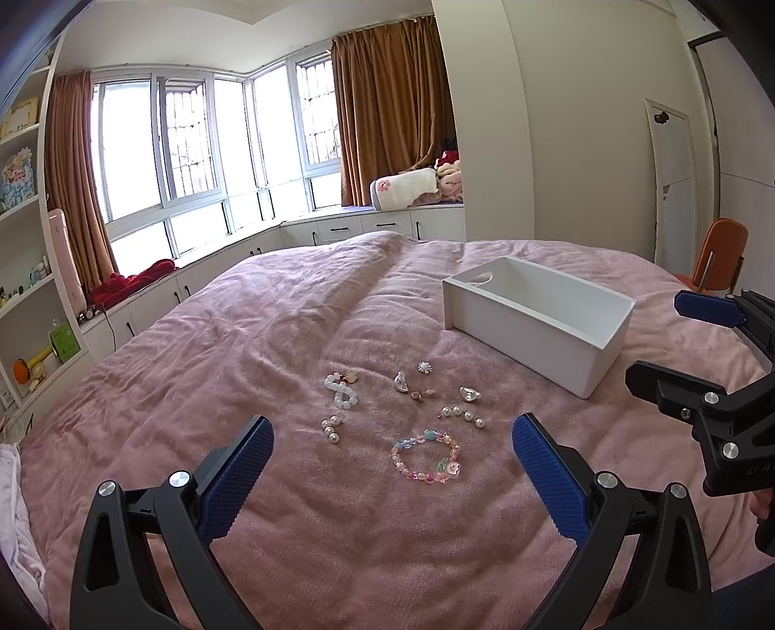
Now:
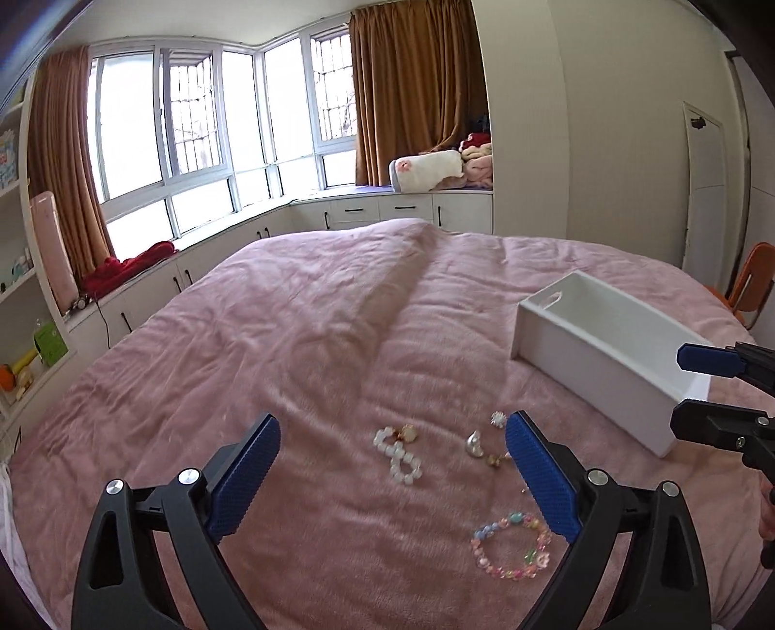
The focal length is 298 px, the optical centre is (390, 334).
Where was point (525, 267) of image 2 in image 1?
[477, 264]
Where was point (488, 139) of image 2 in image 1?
[457, 156]
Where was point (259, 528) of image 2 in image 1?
[233, 439]
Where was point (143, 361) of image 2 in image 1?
[150, 353]
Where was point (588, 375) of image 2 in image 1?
[503, 331]
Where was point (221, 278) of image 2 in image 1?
[218, 288]
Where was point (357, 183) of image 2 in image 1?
[343, 204]
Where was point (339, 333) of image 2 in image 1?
[308, 315]
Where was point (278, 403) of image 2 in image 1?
[258, 360]
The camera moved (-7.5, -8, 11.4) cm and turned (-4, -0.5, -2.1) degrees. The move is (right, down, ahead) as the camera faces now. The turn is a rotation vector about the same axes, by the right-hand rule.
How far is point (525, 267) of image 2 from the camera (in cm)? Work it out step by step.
In image 1: (477, 264)
Lens distortion: too large to triangulate
Estimated depth ≈ 68.2 cm
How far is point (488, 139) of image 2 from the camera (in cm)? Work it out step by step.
In image 1: (457, 156)
Lens distortion: too large to triangulate
Estimated depth ≈ 148.3 cm
